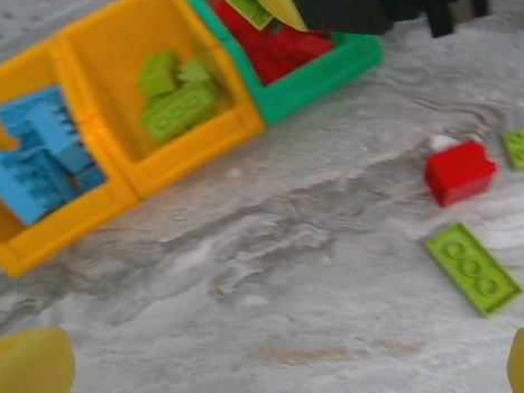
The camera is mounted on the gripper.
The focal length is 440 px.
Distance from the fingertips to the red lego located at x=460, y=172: 265 mm.
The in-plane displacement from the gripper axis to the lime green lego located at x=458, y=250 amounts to 123 mm to the right and 106 mm down.
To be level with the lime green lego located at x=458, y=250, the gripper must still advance 199 mm.
